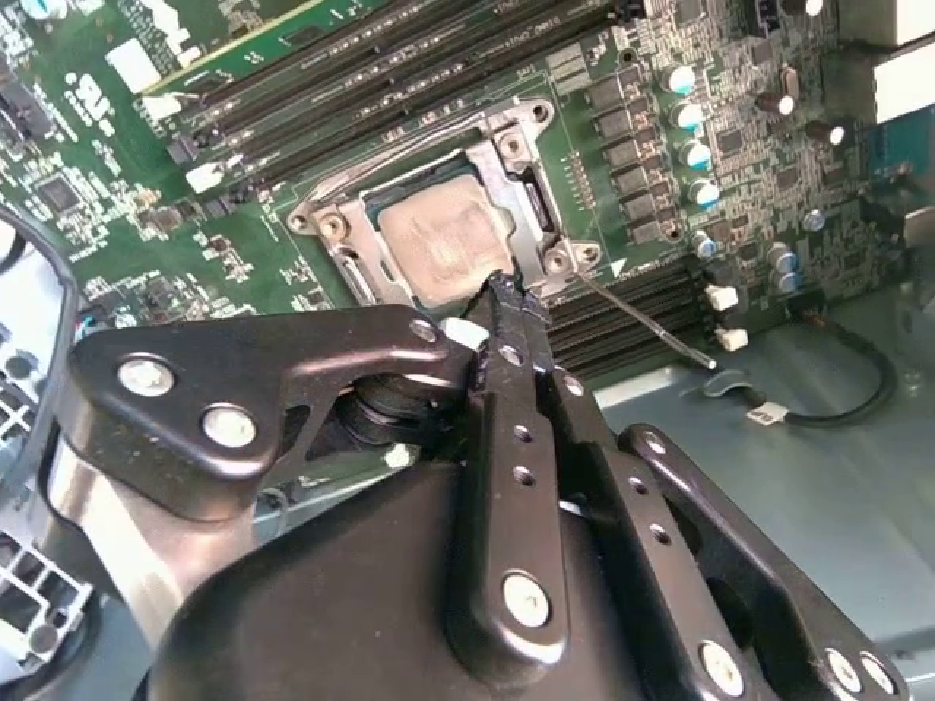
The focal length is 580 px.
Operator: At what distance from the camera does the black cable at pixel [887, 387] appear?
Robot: 19.1 centimeters
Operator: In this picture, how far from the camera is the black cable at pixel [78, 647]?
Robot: 25.4 centimeters
